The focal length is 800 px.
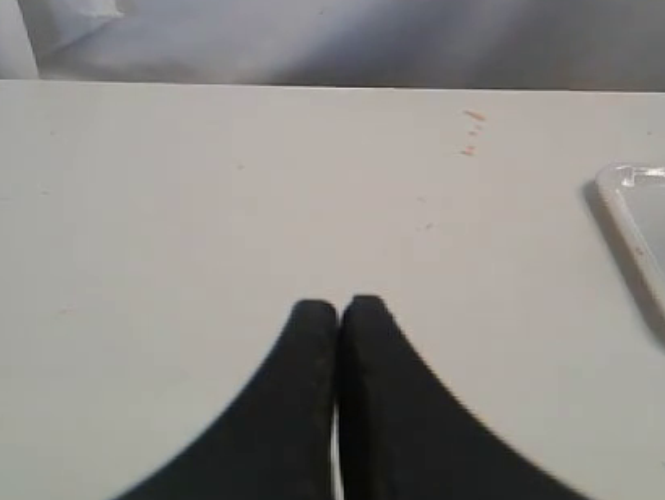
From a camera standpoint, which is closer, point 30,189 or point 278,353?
point 278,353

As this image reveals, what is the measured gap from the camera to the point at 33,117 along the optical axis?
0.673m

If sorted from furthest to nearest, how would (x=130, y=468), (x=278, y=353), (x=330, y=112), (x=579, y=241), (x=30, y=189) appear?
(x=330, y=112) > (x=30, y=189) > (x=579, y=241) > (x=130, y=468) > (x=278, y=353)

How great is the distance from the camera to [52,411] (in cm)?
39.5

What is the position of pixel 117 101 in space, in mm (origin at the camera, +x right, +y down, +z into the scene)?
(-192, -133, 706)

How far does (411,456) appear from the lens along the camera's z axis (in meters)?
0.076

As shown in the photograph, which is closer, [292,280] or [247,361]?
[247,361]

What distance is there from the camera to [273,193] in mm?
570

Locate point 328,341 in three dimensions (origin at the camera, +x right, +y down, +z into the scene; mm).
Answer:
(-1, 11, 101)

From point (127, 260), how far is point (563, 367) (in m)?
0.264

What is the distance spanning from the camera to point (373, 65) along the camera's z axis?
864 mm

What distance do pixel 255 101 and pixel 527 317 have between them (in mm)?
356

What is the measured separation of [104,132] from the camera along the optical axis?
0.652 meters

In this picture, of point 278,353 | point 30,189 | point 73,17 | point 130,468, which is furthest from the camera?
point 73,17

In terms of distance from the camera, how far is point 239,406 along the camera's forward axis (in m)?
0.086

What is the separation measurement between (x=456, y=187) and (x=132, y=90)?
32.8 centimetres

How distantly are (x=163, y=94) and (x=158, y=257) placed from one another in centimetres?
26.5

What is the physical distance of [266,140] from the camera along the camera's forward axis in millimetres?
646

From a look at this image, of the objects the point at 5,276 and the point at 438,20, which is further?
the point at 438,20

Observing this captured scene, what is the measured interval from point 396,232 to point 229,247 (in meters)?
0.110

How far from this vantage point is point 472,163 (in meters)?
0.617

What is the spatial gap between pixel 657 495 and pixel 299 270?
0.753ft

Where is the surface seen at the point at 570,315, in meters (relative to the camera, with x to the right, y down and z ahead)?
(0.135, 0.037, 0.461)
